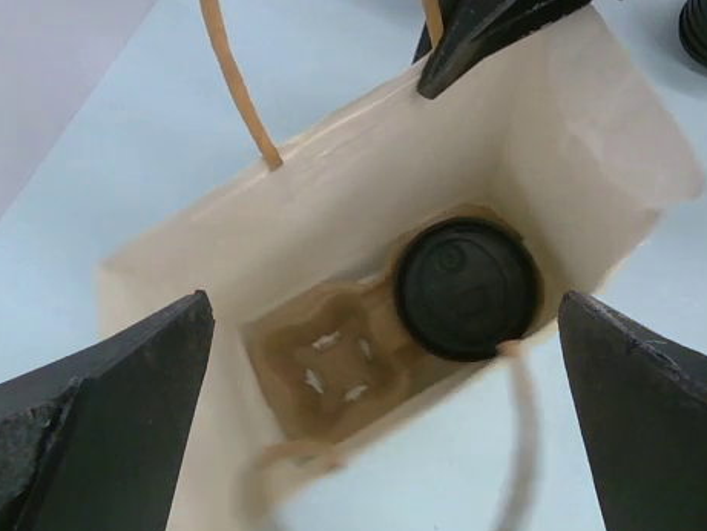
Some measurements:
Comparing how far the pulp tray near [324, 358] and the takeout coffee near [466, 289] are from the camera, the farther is the pulp tray.
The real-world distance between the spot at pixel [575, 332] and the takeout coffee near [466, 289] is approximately 8.9 inches.
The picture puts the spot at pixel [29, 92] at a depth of 20.2 inches.
